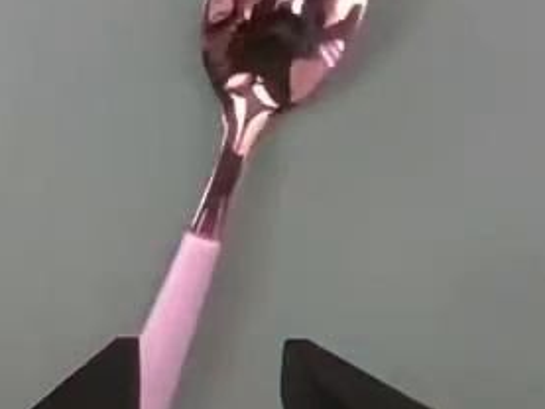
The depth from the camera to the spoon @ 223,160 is 5.4 inches.
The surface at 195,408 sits 6.5 inches from the camera.
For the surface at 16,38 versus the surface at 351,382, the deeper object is the surface at 16,38.
